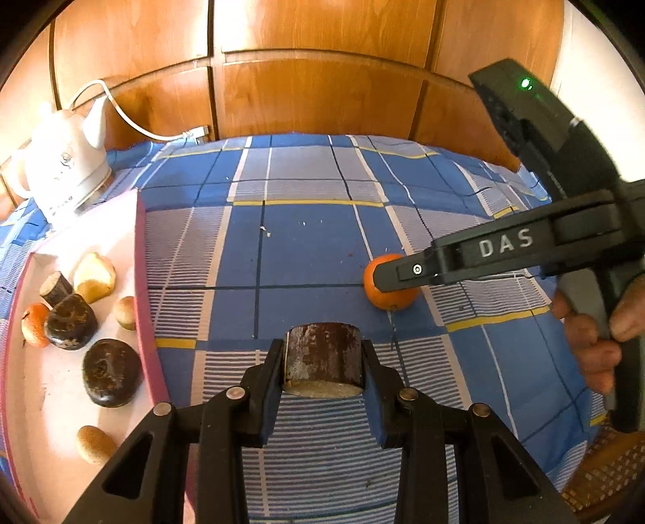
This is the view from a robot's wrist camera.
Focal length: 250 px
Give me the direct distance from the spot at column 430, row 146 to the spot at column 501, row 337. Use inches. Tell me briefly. Roughly 17 in.
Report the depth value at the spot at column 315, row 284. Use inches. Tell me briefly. The spot at column 315, row 284 sits about 8 in away.
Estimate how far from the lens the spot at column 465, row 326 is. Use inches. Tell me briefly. It's about 7 in away.
